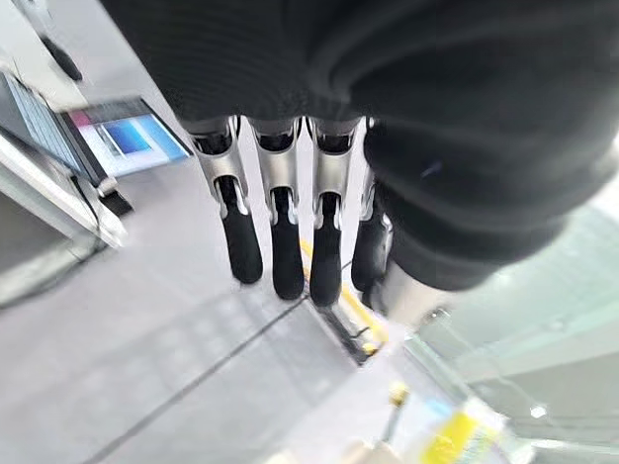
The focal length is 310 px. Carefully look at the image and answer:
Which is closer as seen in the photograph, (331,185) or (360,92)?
(360,92)

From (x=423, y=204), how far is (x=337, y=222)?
64mm

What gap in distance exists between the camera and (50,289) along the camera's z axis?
706mm

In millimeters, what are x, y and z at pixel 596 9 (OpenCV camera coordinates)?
(36, -28, 38)

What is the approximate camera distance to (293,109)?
3.03 inches

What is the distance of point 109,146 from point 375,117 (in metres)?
0.873

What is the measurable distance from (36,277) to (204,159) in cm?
76.6

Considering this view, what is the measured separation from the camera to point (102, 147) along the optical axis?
75.9cm

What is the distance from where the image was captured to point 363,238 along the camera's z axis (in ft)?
0.438

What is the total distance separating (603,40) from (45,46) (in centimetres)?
118.0

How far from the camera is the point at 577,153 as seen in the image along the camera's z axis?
4.9cm

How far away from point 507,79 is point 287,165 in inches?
3.65

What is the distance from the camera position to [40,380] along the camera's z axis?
597mm

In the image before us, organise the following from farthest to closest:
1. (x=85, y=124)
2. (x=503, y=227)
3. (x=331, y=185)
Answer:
(x=85, y=124), (x=331, y=185), (x=503, y=227)

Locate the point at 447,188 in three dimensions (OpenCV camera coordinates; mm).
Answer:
(29, -9, 65)

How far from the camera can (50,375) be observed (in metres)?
0.603

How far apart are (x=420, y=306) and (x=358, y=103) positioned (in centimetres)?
7.6

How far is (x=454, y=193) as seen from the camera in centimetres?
6.5

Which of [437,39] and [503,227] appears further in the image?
[503,227]

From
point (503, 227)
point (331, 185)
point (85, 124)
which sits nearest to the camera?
point (503, 227)

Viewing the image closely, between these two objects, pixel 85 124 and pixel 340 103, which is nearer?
pixel 340 103

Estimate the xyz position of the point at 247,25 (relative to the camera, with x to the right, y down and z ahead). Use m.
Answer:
(-0.010, -0.035, 0.055)

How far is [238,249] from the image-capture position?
0.139m
